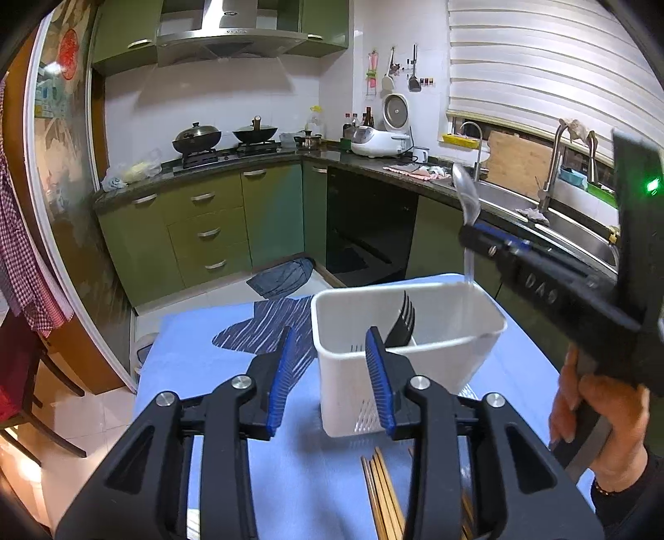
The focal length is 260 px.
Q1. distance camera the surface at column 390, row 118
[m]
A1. Approximately 1.365 meters

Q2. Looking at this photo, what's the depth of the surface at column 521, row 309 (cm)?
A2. Approximately 63.4 centimeters

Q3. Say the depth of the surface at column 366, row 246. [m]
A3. Approximately 1.236 meters

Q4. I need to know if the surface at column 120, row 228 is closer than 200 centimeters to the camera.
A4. Yes

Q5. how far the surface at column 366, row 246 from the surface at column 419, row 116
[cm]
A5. Approximately 88.9 centimeters

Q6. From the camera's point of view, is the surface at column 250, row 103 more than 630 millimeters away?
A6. Yes

